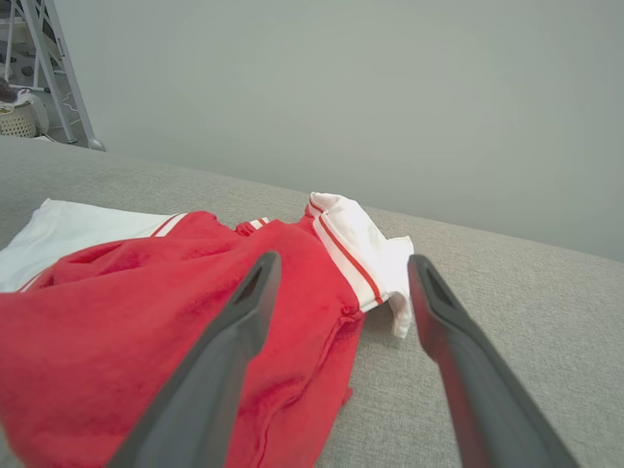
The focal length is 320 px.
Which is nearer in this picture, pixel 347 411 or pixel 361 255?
pixel 347 411

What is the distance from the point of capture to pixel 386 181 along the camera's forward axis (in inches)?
21.03

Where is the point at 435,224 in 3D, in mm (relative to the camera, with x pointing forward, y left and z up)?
(344, -135, 10)

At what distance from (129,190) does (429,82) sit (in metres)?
0.398

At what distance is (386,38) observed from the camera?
0.422 metres

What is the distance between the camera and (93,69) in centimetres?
62.0

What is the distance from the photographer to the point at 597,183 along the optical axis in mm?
427

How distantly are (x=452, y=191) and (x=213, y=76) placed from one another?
44.1cm

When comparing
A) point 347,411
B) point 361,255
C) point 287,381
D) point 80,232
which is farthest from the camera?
point 80,232

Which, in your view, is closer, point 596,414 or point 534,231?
point 596,414

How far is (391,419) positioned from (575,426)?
114mm

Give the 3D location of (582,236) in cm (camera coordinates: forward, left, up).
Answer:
(47.4, -42.8, -0.4)

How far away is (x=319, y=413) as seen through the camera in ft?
0.498

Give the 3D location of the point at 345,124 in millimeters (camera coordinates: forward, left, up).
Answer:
(507, -53, 175)

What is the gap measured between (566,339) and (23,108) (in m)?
1.629

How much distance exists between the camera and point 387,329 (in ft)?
0.720

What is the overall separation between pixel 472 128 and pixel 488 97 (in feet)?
0.146

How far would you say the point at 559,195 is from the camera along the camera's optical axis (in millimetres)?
454

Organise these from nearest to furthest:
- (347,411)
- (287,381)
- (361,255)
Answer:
1. (287,381)
2. (347,411)
3. (361,255)

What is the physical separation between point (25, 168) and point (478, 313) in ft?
1.558

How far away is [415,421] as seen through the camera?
0.172 metres

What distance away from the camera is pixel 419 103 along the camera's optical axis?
1.483ft

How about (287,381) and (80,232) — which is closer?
(287,381)
